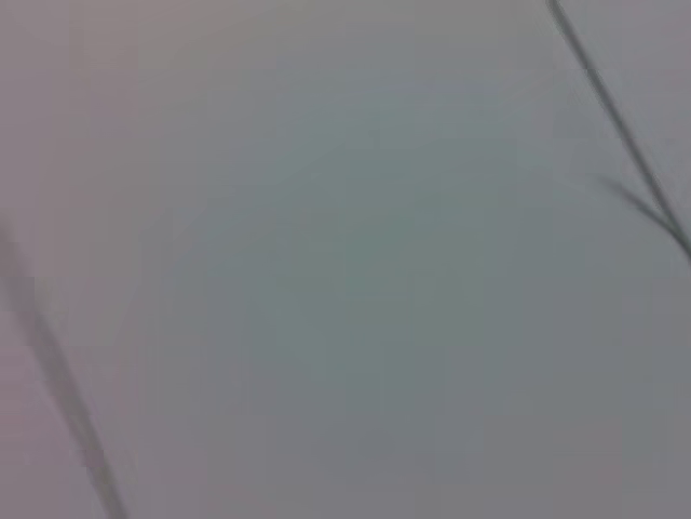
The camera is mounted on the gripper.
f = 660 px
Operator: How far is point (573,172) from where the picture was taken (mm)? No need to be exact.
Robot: 457
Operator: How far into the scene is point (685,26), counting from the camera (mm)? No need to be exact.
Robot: 486
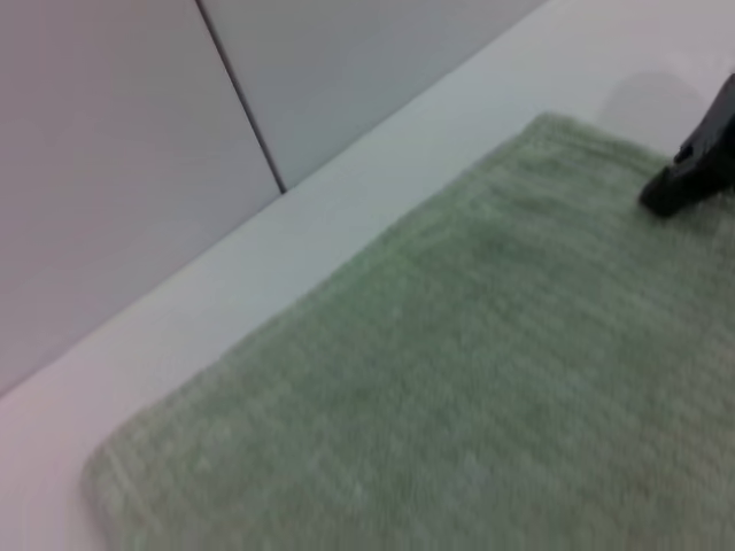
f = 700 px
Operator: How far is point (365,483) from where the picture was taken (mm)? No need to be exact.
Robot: 311
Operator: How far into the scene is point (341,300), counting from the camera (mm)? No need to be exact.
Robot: 386
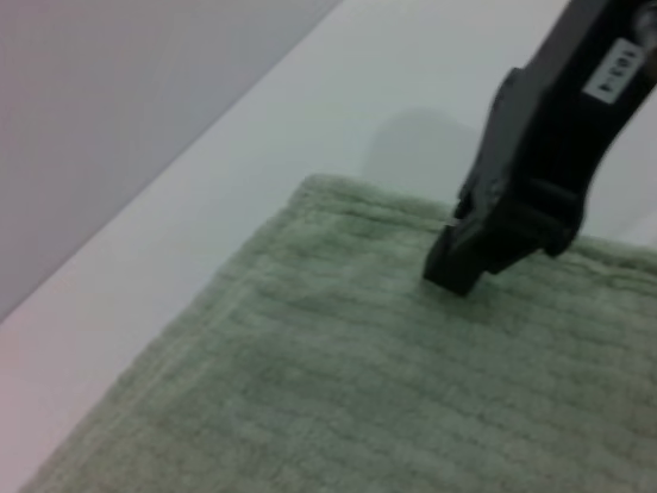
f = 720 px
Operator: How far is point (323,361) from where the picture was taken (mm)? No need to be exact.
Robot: 276
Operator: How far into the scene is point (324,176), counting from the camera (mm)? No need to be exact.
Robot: 350
